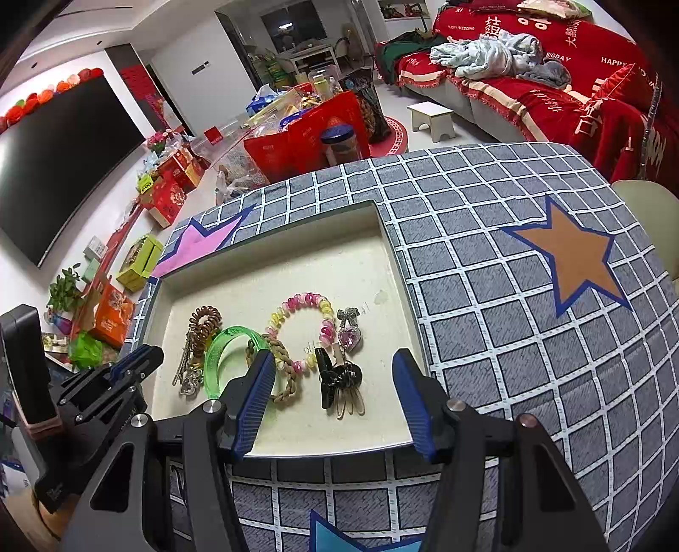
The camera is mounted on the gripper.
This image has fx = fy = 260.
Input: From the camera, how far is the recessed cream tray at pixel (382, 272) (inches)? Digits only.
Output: 9.0
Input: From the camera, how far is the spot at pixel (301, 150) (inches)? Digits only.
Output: 23.4
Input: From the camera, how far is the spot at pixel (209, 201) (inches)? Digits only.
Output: 71.9
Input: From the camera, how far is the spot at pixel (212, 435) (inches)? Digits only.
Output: 2.5
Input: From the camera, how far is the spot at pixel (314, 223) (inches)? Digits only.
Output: 10.0
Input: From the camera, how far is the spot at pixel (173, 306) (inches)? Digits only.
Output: 11.9
